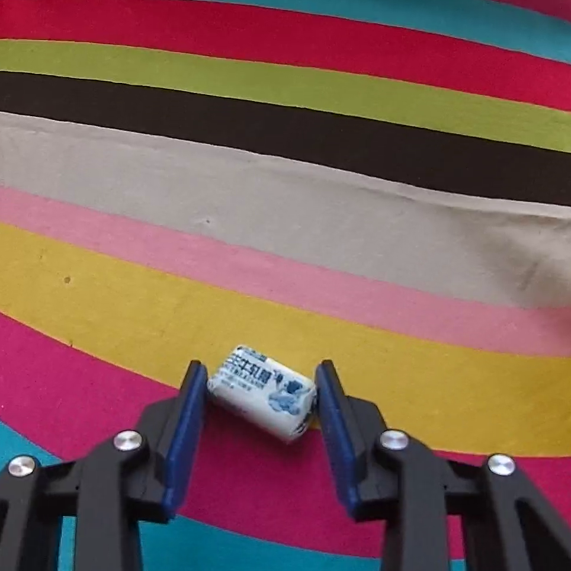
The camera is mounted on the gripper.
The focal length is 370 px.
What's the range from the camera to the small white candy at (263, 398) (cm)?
Roughly 11 centimeters from the viewpoint.
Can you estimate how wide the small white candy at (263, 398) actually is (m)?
Maybe 0.02 meters.
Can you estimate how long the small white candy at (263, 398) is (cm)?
Estimated 3 centimeters.
